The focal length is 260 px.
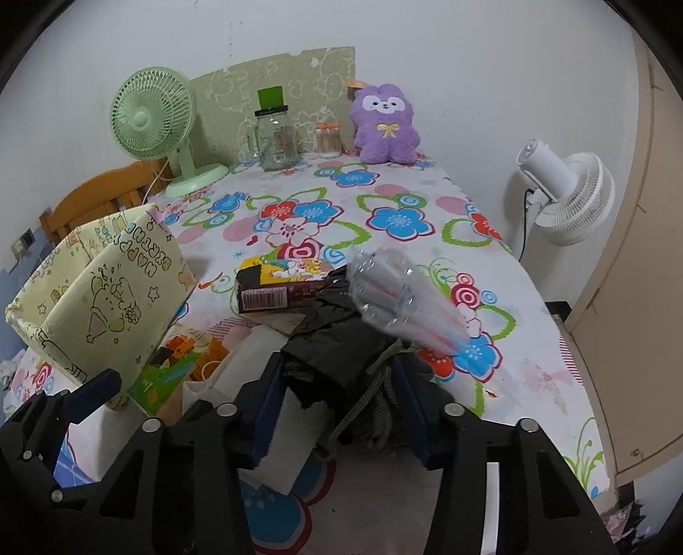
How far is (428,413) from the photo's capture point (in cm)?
7.5

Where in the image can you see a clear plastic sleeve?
(401, 303)

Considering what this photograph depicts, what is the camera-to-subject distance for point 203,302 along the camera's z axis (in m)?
0.23

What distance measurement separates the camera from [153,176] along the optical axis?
0.58 m

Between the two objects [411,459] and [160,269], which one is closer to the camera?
[411,459]

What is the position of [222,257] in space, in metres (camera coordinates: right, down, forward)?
(-0.134, -0.040, 0.281)

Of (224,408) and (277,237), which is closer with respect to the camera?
(224,408)

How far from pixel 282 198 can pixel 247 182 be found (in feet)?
0.50

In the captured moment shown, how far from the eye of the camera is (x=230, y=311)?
21.8 cm

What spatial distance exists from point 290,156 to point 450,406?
558mm

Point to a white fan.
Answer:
(563,197)

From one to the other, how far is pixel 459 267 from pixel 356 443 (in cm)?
18.7

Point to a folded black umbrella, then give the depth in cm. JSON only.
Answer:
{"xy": [337, 337], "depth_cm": 11.7}

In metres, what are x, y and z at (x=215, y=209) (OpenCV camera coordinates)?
(-0.209, -0.140, 0.394)

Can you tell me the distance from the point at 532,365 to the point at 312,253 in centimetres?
22.9

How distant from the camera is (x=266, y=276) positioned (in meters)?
0.17

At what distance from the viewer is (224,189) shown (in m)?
0.47

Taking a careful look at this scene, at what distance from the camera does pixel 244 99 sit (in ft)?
1.66

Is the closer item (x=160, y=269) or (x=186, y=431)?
(x=186, y=431)

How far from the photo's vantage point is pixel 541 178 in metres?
0.45
